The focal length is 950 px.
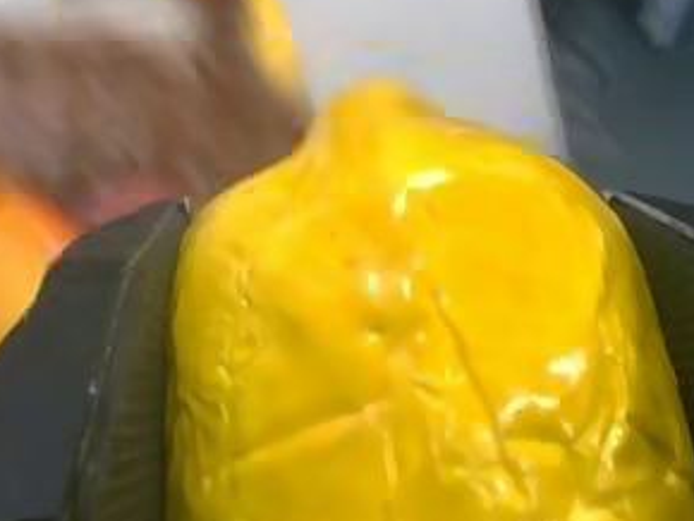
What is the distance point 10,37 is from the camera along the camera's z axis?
26.9cm

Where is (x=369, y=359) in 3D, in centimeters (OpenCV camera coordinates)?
(0.2, 0.8, 7.5)

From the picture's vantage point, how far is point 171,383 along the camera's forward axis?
0.265ft

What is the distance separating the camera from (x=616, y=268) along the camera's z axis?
8.4 cm

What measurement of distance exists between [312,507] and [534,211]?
0.104 feet

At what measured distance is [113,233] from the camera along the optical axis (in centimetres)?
8.5

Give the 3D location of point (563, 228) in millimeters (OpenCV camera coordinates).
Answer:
(19, -3, 84)

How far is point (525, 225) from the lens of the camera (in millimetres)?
83

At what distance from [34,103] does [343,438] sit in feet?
0.804

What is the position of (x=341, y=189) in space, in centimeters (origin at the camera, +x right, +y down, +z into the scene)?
(-0.1, -0.6, 8.3)

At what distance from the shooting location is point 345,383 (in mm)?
75

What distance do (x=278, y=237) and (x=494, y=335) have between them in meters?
0.020

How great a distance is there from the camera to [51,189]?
0.301m

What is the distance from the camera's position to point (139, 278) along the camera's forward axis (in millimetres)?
77

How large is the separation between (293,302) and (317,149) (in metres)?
0.021

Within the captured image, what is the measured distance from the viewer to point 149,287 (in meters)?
0.079

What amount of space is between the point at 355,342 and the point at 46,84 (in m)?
0.239
